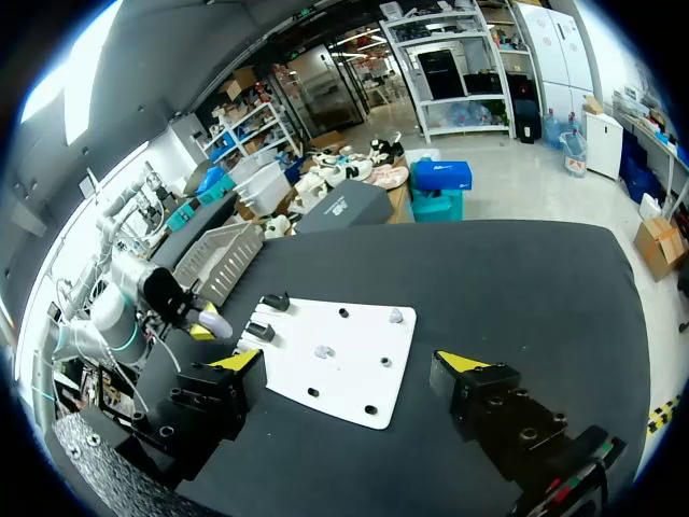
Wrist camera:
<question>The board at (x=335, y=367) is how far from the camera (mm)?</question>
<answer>274 millimeters</answer>
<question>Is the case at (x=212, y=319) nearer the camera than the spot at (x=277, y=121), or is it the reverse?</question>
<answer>the case at (x=212, y=319)</answer>
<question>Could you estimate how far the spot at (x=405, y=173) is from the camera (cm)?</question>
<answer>99.4 centimeters</answer>
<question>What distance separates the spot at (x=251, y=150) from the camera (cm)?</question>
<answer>334.3 centimeters</answer>
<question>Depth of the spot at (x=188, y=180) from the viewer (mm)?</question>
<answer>3262 millimeters</answer>
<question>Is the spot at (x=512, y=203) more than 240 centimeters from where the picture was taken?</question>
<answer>no</answer>
